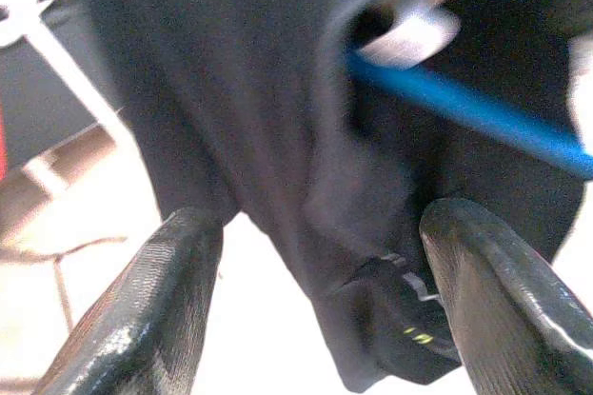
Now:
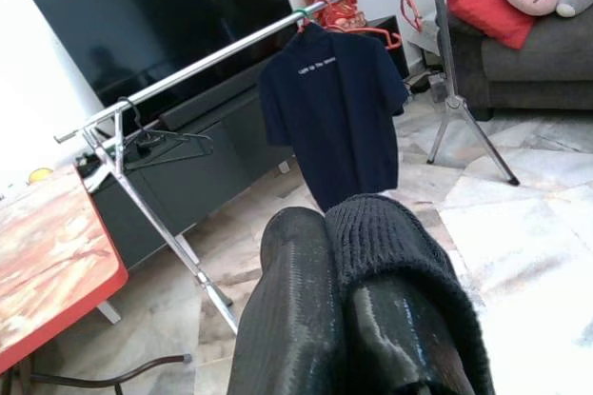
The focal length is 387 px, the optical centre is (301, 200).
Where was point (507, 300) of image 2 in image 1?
hidden
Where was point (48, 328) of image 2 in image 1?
out of view
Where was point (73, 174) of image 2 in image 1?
out of view
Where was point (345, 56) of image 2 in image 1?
out of view
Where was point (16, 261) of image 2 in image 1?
out of view
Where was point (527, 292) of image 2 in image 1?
hidden
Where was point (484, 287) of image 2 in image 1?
hidden
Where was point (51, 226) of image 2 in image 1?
out of view
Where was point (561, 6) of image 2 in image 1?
out of view
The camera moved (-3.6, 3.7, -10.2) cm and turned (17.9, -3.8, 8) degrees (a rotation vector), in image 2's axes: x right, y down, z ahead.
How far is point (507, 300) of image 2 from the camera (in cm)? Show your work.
Match in image 1: hidden, so can't triangulate
Depth by eye ≈ 101.2 cm
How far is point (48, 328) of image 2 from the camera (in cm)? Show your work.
Match in image 1: out of view, so can't triangulate
Depth by eye ≈ 43.5 cm
